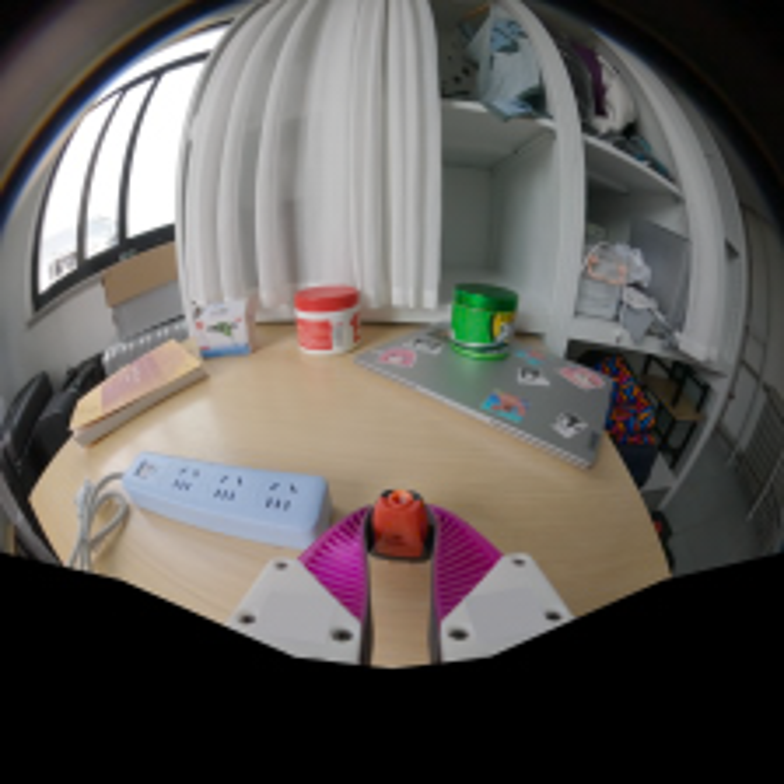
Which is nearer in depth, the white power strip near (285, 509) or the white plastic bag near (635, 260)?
white power strip
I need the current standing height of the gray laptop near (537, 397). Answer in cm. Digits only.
1.9
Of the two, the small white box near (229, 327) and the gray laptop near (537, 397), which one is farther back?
small white box
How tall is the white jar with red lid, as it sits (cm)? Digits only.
8.9
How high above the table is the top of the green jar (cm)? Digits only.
10.2
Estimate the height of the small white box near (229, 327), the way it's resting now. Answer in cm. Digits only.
8.2
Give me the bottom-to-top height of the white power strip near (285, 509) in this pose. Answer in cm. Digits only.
3.3
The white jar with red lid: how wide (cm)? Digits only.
8.6
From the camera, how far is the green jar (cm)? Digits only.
36.7
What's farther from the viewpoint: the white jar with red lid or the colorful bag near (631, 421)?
colorful bag
